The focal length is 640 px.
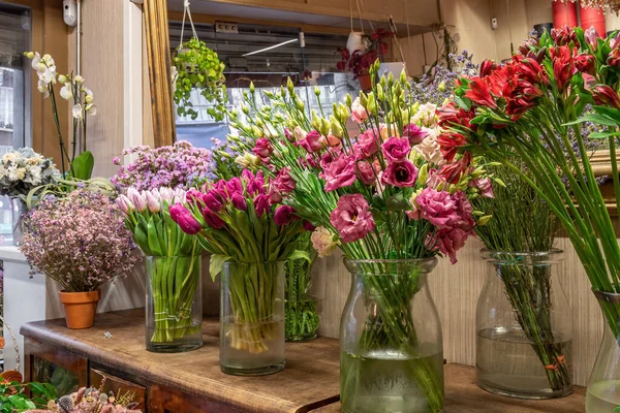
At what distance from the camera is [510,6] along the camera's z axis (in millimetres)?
1162

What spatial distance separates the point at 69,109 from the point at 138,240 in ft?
3.47

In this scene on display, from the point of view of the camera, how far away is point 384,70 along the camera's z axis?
4.46ft

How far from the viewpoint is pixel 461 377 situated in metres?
1.05

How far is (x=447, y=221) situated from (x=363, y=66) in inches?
29.9

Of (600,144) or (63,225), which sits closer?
(600,144)

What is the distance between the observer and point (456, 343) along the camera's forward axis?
3.75ft

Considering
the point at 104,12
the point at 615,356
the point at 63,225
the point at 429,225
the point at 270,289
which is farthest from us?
the point at 104,12

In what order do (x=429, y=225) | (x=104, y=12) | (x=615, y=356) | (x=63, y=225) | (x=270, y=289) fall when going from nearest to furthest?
(x=615, y=356)
(x=429, y=225)
(x=270, y=289)
(x=63, y=225)
(x=104, y=12)

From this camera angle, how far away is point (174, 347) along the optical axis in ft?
4.12

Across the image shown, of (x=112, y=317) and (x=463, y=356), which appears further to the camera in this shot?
(x=112, y=317)

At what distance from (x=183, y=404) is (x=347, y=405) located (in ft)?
1.08

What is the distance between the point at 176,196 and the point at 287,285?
297 mm

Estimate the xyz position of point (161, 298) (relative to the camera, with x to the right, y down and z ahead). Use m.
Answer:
(-0.29, 0.18, 1.27)

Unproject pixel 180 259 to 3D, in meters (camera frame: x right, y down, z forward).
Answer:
(-0.26, 0.11, 1.28)

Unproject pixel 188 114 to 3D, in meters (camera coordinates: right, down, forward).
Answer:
(-0.35, -0.27, 1.83)

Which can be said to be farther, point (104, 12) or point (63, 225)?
point (104, 12)

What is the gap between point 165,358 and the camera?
119 centimetres

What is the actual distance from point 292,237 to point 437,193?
0.42 m

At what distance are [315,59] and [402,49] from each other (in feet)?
1.00

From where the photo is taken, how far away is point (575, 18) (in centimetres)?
106

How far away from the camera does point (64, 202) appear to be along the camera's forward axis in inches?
59.3

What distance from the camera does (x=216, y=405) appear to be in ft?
3.27
